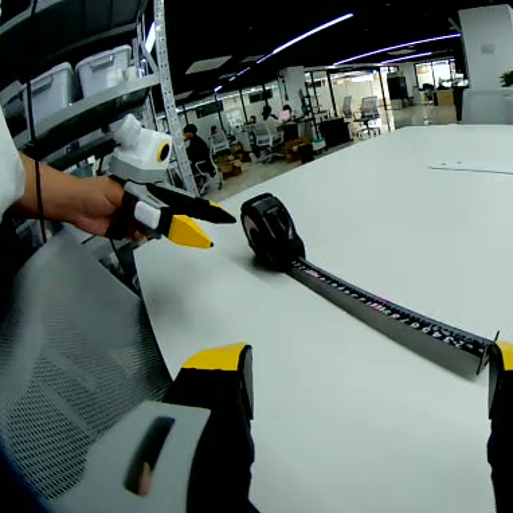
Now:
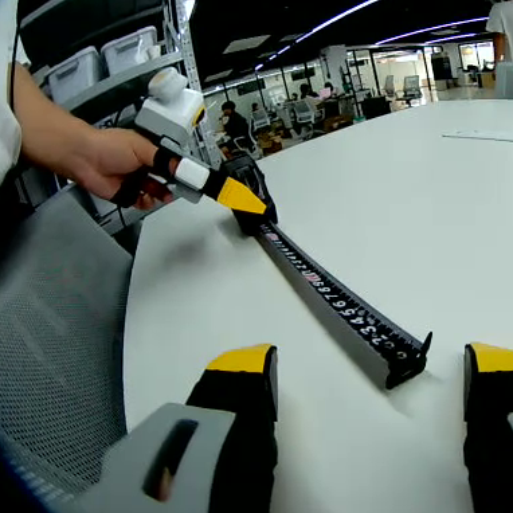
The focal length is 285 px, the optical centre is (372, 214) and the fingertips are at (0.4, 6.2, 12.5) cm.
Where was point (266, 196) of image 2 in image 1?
[293, 236]
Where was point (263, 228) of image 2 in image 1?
[296, 265]
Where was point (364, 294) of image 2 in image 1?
[421, 311]
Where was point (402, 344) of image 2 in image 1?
[476, 345]
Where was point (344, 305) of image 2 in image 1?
[408, 321]
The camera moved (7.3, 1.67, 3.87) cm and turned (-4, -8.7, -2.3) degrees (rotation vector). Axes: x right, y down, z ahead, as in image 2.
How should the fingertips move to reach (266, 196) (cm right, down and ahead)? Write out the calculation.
Same point in image 1: (293, 236)
Lens distortion: small
With the camera's turn undone = (293, 236) rotated by (4, 8.7, 2.3) degrees = (338, 213)
Disparity in x = 338 - 266 = 72 px
Pixels from centre = 338 - 372 = -34 px
Depth = (focal length * move right - pixels from centre * move ahead) / disparity = (285 * 7.3 - (-34) * 3.87) / 72 = (2080.5 - (-131.58)) / 72 = 2212.08 / 72 = 30.7 cm
Right of the camera: about -12.1 cm
Down from the camera: about -2.0 cm
Offset = (right, down, depth) - fingertips = (-12.1, -2.0, 30.7) - (0.4, 6.2, 12.5) = (-12.5, -8.2, 18.2) cm
Would closing now pinch that exact spot? no
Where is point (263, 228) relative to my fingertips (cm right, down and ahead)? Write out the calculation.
Same point in image 1: (296, 265)
Lens distortion: small
With the camera's turn undone = (296, 265) rotated by (4, 8.7, 2.3) degrees = (340, 241)
Disparity in x = 340 - 263 = 77 px
Pixels from centre = 340 - 372 = -32 px
Depth = (focal length * move right - pixels from centre * move ahead) / disparity = (285 * 7.3 - (-32) * 3.87) / 77 = (2080.5 - (-123.84)) / 77 = 2204.34 / 77 = 28.6 cm
Right of the camera: about -11.6 cm
Down from the camera: about 1.6 cm
Offset = (right, down, depth) - fingertips = (-11.6, 1.6, 28.6) - (0.4, 6.2, 12.5) = (-12.0, -4.6, 16.1) cm
Would closing now pinch that exact spot? no
